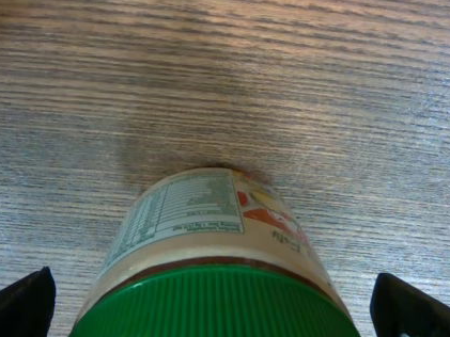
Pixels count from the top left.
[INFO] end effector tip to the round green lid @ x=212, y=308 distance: 0.04 meters.
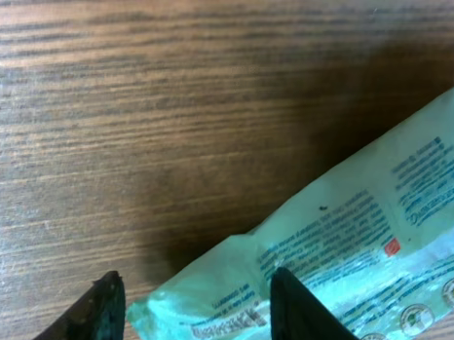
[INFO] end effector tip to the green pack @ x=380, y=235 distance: 0.06 meters.
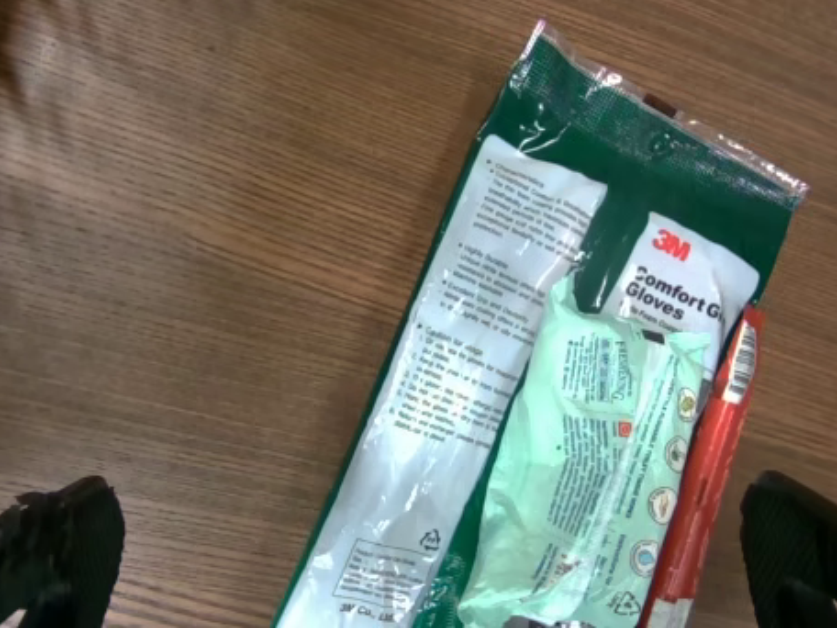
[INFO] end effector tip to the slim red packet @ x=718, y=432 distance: 0.18 meters.
